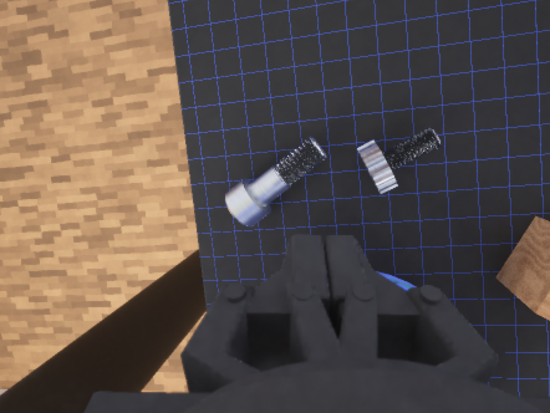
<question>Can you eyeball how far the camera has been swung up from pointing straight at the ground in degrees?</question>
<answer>approximately 16 deg</answer>
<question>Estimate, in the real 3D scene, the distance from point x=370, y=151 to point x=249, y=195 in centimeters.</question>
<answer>approximately 7 cm</answer>
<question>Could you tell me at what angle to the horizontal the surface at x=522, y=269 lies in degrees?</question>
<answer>approximately 90 deg</answer>
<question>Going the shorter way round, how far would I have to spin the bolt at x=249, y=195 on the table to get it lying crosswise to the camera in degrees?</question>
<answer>approximately 39 deg</answer>
